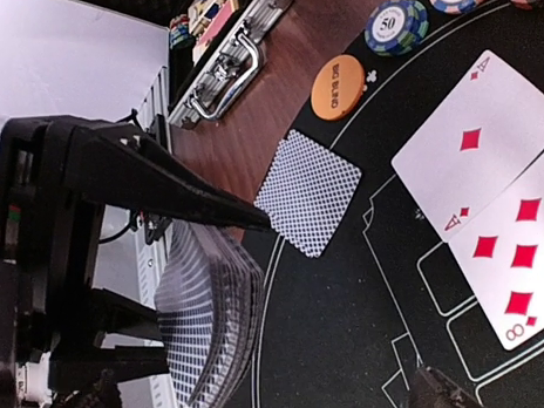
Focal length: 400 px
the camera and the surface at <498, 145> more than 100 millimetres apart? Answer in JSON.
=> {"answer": true}
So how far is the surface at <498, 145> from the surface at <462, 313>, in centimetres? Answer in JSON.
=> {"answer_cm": 8.0}
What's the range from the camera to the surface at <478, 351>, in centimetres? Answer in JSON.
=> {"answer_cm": 15.5}
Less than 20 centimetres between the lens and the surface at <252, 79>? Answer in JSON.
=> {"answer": false}
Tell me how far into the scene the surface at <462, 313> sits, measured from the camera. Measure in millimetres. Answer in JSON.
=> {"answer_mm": 167}
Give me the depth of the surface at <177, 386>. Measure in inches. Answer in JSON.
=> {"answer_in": 5.2}
